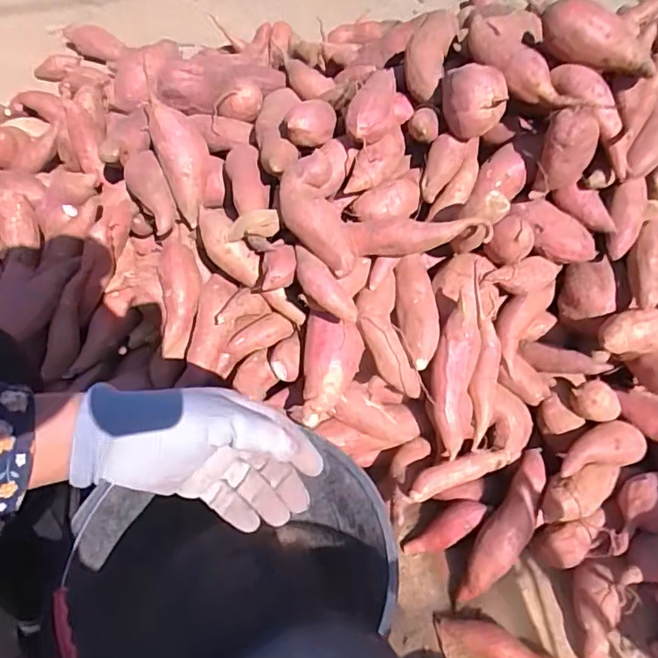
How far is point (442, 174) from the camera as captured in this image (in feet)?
2.236

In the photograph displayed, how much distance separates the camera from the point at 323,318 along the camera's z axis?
0.681m

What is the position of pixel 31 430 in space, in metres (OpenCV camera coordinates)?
(-0.161, 0.055, 0.304)

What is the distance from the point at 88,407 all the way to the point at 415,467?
1.515 feet

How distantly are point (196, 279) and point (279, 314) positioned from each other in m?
0.119

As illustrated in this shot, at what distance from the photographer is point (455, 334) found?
2.076 feet

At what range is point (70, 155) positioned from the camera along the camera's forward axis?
93.9cm

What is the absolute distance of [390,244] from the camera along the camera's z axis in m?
0.630

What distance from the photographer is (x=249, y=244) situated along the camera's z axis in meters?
0.668

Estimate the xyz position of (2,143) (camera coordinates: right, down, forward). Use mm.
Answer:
(-553, -316, 944)

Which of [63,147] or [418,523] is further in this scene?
[63,147]

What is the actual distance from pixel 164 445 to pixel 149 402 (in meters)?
0.028

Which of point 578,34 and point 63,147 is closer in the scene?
point 578,34

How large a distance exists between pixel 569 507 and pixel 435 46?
59.7 centimetres

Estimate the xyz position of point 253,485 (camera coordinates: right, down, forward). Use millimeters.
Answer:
(-53, 110, 393)

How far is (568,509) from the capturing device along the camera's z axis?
0.643 m

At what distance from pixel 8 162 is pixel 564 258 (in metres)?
0.893

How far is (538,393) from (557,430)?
5.2 centimetres

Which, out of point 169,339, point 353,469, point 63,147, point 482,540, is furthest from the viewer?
point 63,147

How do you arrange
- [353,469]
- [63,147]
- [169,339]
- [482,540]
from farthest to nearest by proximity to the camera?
[63,147] > [169,339] > [482,540] > [353,469]

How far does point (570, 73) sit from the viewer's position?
631 millimetres

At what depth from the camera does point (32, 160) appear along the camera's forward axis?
98.5 cm

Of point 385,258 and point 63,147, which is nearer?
point 385,258
